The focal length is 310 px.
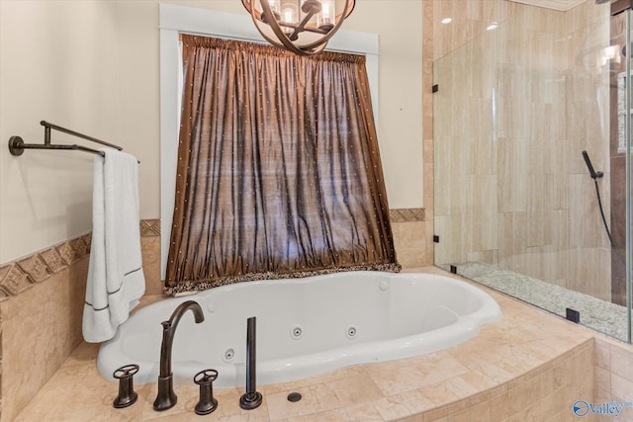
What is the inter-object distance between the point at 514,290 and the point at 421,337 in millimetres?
1041

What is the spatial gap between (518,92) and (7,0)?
8.66ft

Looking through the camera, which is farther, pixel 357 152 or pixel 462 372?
pixel 357 152

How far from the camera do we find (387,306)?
207 cm

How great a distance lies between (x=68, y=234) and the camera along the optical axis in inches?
52.2

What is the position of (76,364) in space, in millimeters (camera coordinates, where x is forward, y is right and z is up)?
(1231, -968, -619)

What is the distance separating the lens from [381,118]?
2322 mm

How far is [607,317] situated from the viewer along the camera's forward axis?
1.45 m

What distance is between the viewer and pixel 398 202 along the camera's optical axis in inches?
94.6

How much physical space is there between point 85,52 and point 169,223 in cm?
97

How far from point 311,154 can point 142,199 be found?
43.4 inches

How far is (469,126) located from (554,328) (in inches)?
59.2

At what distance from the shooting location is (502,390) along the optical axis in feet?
3.43

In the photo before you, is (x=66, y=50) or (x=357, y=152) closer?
(x=66, y=50)

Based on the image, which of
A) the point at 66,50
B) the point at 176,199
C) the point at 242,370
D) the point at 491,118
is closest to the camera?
the point at 242,370

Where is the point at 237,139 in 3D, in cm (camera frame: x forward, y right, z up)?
(195, -50, 45)

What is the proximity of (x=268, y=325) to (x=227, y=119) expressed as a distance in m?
1.33

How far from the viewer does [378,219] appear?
7.31 ft

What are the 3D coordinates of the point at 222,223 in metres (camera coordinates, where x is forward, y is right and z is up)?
(1.92, -0.59, -0.08)

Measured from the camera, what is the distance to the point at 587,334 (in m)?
1.35

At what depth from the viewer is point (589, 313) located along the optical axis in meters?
1.50

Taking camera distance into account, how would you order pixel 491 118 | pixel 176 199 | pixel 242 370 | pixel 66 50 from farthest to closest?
pixel 491 118, pixel 176 199, pixel 66 50, pixel 242 370

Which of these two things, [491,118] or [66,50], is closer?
[66,50]
